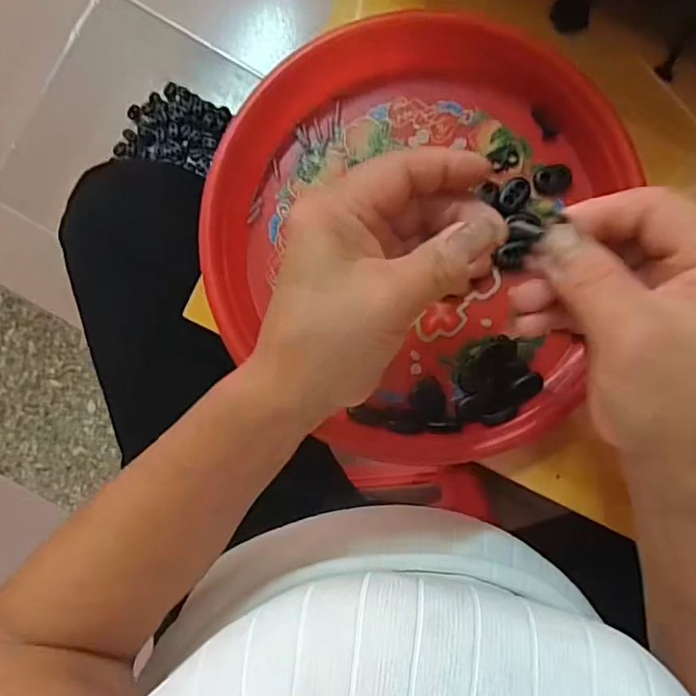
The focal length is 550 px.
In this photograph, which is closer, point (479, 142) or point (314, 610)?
point (314, 610)

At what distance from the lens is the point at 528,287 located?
0.22m

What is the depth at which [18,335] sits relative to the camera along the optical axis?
0.89 meters

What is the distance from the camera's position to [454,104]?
32.9 centimetres

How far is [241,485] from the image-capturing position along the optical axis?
0.832ft

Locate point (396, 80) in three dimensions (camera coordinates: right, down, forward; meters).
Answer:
(0.029, -0.154, 0.334)

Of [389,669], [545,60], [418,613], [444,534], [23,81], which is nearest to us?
[389,669]

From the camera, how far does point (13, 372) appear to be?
34.59 inches

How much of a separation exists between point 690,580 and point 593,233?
0.497 ft

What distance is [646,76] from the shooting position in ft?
1.06

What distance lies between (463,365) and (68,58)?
0.72m

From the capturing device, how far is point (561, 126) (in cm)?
32.0

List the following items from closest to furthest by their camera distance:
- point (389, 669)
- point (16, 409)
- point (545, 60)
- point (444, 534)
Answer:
point (389, 669) → point (545, 60) → point (444, 534) → point (16, 409)

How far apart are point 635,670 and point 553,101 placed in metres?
0.29

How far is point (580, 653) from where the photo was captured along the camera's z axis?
0.20 m

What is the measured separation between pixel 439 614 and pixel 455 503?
0.43 metres

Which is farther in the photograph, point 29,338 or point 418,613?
point 29,338

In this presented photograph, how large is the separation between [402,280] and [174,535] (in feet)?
0.49

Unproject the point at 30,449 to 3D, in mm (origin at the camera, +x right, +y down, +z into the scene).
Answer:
(-478, 157, 864)

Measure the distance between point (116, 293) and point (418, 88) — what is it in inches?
10.41

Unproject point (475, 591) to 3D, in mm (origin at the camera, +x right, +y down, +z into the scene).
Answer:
(54, 103, 223)

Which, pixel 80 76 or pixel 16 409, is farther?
pixel 16 409

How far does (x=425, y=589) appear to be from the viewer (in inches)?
8.50
